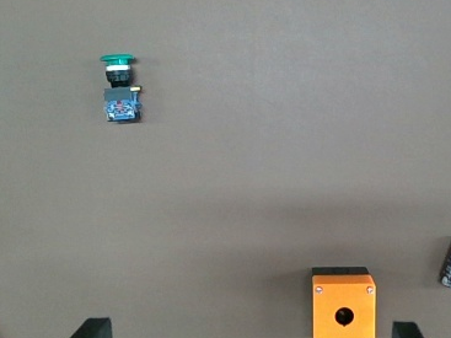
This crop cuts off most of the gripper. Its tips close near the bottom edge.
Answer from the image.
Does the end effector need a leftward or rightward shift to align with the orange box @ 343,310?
right
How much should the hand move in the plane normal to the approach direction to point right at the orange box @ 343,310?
right 8.0 cm and down 16.5 cm
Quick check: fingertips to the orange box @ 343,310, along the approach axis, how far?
38.5 cm
